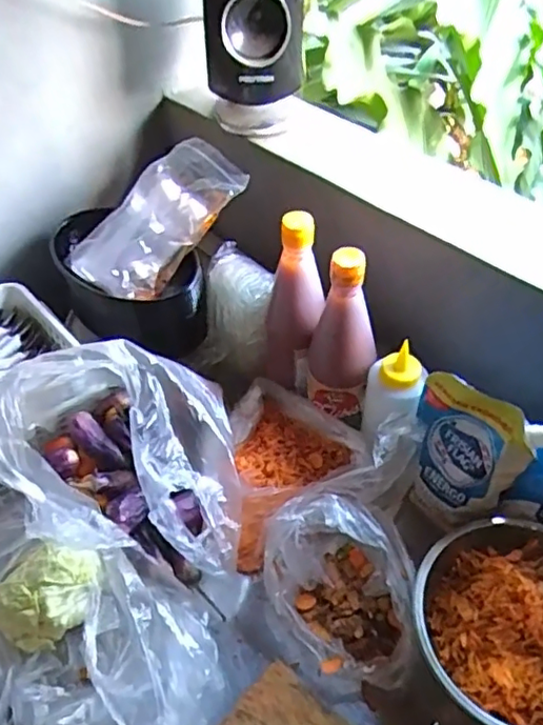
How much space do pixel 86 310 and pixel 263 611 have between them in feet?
1.312

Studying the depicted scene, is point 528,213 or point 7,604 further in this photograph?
point 528,213

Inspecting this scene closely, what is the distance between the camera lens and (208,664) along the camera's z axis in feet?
1.660

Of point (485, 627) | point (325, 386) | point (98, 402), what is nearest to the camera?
point (485, 627)

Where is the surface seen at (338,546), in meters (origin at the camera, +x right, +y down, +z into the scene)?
(0.065, 0.179, 0.590)

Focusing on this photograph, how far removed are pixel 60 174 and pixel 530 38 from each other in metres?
1.088

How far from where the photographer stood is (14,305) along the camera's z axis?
2.511 ft

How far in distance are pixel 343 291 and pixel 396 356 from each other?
8.4 cm

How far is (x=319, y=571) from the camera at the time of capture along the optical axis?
1.904 ft

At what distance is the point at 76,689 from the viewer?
53.0 cm

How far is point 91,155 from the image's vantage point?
85.0 cm

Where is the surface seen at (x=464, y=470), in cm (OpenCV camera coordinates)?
(18.0, 10.1, 56.7)

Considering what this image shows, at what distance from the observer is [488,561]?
21.77 inches

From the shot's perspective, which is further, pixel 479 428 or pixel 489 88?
pixel 489 88

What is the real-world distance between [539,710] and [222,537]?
0.303 metres

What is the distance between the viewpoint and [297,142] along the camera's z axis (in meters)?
0.796

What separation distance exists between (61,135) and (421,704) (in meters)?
0.768

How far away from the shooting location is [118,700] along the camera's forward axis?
0.496 meters

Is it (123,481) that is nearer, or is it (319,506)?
(319,506)

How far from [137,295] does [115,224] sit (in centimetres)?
10.5

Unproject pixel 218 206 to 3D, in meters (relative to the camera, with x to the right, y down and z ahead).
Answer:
(-0.059, -0.174, 0.717)

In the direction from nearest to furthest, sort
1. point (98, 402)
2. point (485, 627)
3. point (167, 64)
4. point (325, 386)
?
point (485, 627)
point (325, 386)
point (98, 402)
point (167, 64)

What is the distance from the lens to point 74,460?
65.1cm
